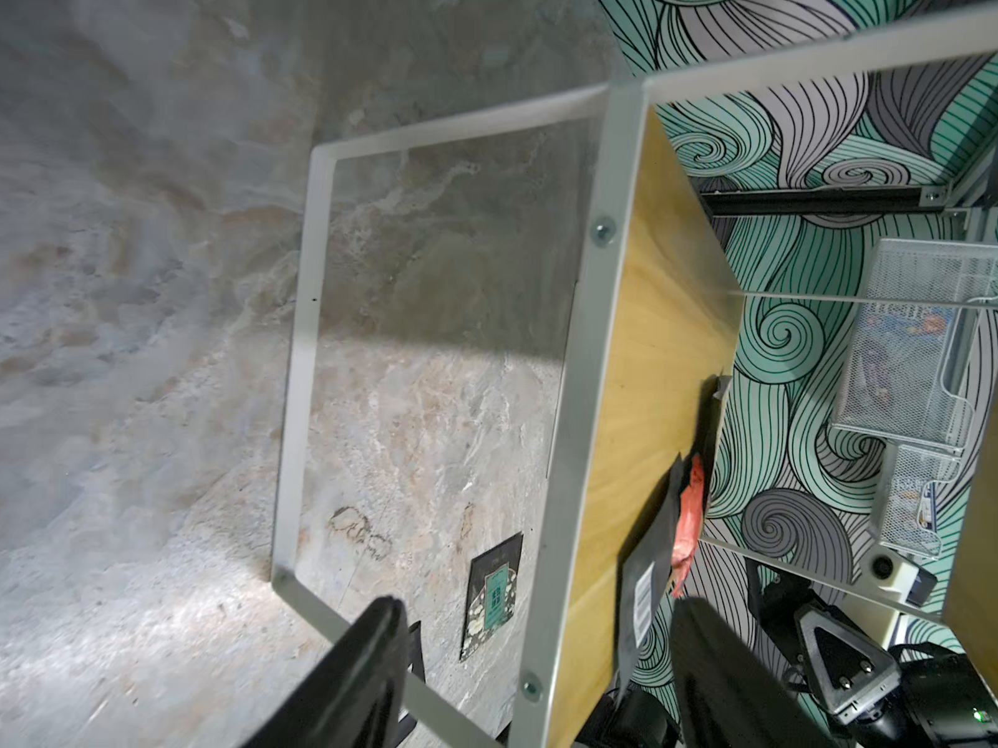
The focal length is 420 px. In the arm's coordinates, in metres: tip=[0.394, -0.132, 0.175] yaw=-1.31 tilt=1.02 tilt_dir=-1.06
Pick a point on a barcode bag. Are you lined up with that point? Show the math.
Barcode bag: at (645, 572)
Spot straight below the gripper: (213, 450)
Error right in the picture: about 0.092 m
Error up in the picture: about -0.051 m
Picture right, in the arm's axes = (cos(yaw), sin(yaw)) = (cos(-1.31), sin(-1.31)) = (0.258, -0.966)
Picture up, in the arm's axes = (-sin(yaw), cos(yaw)) = (0.966, 0.258)
Move = error right * picture right + error up * picture up = 0.092 * (0.258, -0.966) + (-0.051) * (0.966, 0.258) = (-0.026, -0.102) m
New position = tip + move = (0.394, -0.132) + (-0.026, -0.102) = (0.368, -0.234) m
Length of the move = sqrt((-0.026)^2 + (-0.102)^2) = 0.105 m
Lined up (within 0.02 m)? 0.105 >= 0.02, so no
